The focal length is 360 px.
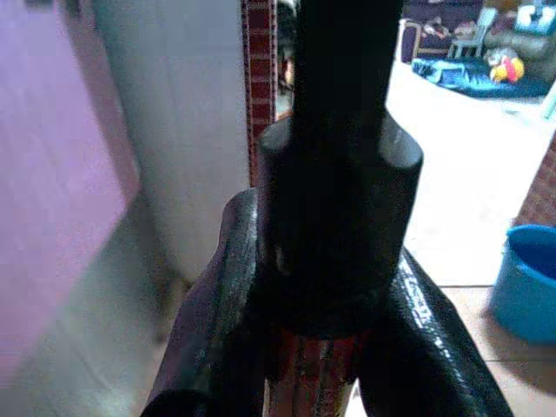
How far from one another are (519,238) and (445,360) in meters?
1.19

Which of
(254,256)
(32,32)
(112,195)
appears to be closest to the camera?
(254,256)

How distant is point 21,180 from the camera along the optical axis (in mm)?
440

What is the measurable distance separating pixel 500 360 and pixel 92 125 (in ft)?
3.63

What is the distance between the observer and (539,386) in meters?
0.89

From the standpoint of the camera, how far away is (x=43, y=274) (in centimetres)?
47.4

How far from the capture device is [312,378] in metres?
0.07

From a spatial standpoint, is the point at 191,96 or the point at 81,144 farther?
the point at 191,96

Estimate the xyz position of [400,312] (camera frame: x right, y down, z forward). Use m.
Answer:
(0.020, 0.018, 0.060)

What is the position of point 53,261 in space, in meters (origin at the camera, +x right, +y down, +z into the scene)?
(-0.318, 0.076, 0.494)

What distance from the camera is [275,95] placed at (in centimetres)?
84.4

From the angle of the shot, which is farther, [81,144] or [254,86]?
[254,86]

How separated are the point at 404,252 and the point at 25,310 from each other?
0.52 metres

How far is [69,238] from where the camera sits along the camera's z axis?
53.2 centimetres

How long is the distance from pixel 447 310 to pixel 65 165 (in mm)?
592

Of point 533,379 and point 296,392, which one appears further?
point 533,379

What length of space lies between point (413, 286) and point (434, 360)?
1.3 centimetres

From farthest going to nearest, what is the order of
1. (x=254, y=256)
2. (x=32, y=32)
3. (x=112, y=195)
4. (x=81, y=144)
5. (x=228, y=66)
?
(x=228, y=66) → (x=112, y=195) → (x=81, y=144) → (x=32, y=32) → (x=254, y=256)

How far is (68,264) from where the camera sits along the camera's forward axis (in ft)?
1.73

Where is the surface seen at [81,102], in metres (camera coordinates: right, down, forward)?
(-0.329, -0.171, 0.583)

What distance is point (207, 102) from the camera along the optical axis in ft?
2.80

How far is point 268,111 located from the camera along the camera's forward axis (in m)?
0.86

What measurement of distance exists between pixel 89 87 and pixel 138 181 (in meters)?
0.24
